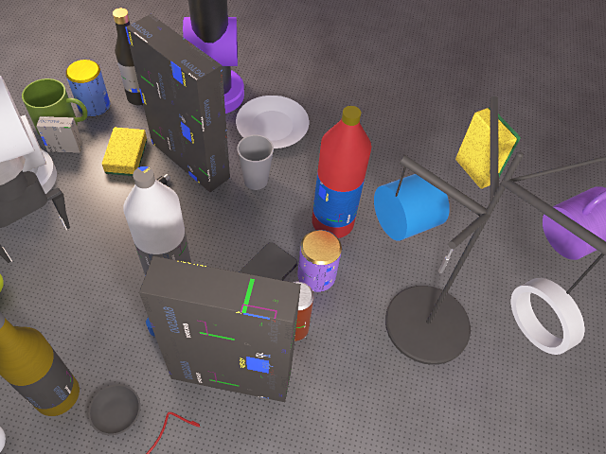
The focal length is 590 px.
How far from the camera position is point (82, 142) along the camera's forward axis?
51.20 inches

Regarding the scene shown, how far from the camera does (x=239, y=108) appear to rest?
1.386 meters

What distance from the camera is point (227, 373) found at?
933mm

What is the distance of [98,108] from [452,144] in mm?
812

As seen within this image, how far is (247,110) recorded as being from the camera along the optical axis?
4.477ft

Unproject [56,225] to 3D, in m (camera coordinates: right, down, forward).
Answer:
(-0.497, -0.003, 1.174)

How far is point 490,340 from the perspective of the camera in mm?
1089

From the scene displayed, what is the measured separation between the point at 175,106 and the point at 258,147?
7.84 inches

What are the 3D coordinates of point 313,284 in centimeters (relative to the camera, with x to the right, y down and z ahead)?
(2.0, 10.6, 109.5)

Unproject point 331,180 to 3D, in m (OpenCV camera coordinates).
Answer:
(0.051, -0.083, 1.047)

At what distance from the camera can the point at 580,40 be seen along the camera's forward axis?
159.7 cm

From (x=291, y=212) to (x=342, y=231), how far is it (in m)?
0.120

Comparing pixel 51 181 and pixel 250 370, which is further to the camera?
pixel 51 181

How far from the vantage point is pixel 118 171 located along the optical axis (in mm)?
1244

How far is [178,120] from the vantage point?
1.134m

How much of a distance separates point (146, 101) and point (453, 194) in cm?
68.6

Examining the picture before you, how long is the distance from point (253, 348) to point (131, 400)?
291 mm

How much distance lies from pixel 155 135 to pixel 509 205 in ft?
2.541

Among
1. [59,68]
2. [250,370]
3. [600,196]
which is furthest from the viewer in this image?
[59,68]

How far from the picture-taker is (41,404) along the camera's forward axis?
912 millimetres

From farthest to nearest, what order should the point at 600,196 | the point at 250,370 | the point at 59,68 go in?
1. the point at 59,68
2. the point at 250,370
3. the point at 600,196

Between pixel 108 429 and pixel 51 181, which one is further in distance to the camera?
pixel 51 181
